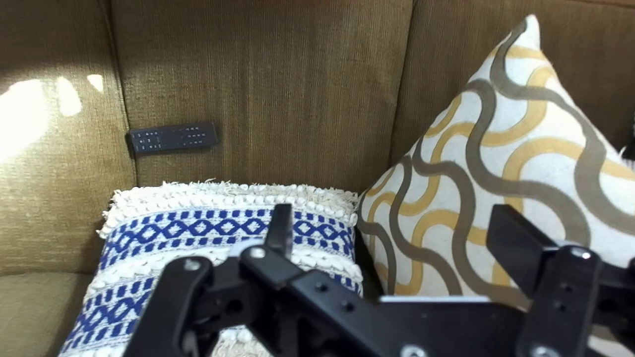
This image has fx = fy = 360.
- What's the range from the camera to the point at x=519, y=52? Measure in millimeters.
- The estimated depth of the point at x=519, y=52 from the camera is 489 mm.
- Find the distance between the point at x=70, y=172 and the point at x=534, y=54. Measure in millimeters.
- The Euclidean distance from the point at x=70, y=172 to the point at x=534, y=54 measures 822 mm.
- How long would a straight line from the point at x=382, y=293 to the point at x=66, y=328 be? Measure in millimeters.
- A straight line from the point at x=382, y=293 to the point at x=66, y=328 would be 569 mm long.
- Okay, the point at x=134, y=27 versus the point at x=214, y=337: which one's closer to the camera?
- Between the point at x=134, y=27 and the point at x=214, y=337, the one closer to the camera is the point at x=214, y=337.
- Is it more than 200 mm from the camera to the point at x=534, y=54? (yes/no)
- Yes.
